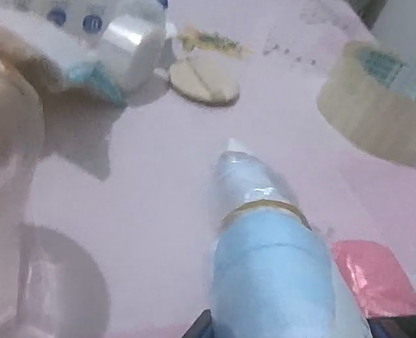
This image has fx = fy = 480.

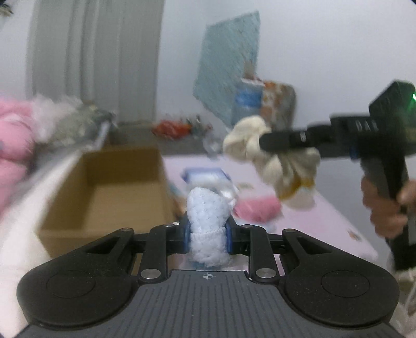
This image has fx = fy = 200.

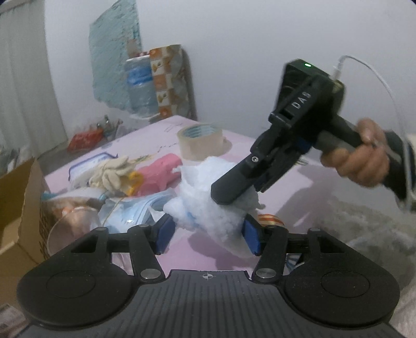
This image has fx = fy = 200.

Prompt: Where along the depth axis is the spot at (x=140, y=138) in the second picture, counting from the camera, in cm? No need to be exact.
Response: 215 cm

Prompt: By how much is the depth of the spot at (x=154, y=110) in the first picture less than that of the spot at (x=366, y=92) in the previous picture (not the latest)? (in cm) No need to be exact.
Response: 32 cm

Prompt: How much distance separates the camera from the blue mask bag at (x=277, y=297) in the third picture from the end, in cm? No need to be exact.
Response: 11 cm

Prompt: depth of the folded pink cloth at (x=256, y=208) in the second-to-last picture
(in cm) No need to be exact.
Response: 40 cm

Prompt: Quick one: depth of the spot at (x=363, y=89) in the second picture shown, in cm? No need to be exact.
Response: 63 cm

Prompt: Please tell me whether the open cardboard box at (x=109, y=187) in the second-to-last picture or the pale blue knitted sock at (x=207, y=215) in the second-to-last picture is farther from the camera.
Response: The open cardboard box

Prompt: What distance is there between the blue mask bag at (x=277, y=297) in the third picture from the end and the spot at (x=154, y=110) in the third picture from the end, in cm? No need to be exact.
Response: 20 cm

